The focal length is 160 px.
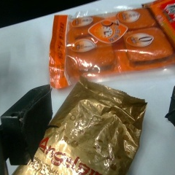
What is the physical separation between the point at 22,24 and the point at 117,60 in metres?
0.242

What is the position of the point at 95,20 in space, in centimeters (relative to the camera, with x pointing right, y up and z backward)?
(1.3, 11.1, -26.3)

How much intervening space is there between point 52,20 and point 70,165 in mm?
296

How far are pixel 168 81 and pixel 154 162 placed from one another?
0.102 meters

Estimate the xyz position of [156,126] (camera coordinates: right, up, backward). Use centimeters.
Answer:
(7.3, -4.1, -16.4)

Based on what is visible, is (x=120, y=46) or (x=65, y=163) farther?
(x=120, y=46)

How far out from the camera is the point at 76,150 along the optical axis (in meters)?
0.138

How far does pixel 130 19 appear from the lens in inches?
10.10

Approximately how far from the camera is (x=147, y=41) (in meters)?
0.216

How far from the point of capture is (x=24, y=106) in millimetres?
71

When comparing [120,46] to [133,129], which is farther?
[120,46]

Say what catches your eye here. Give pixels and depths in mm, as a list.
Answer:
- gold packet (93, 134): 146 mm

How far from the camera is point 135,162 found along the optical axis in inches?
5.80

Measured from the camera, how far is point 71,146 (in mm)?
141

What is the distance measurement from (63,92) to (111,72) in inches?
2.71

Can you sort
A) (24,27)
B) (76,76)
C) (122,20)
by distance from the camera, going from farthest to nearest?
(24,27) > (122,20) > (76,76)

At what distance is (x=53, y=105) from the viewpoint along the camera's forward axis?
203mm

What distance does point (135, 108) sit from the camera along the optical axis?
151 mm
